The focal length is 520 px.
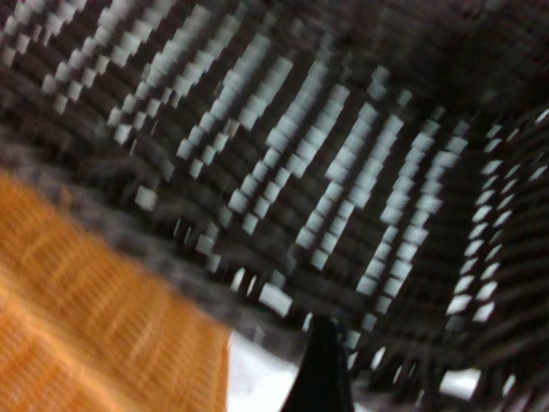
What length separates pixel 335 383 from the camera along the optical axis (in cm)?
9.6

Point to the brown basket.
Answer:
(86, 325)

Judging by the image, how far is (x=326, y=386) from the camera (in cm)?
9.5

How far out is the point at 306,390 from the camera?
94mm

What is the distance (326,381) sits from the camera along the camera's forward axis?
96 mm
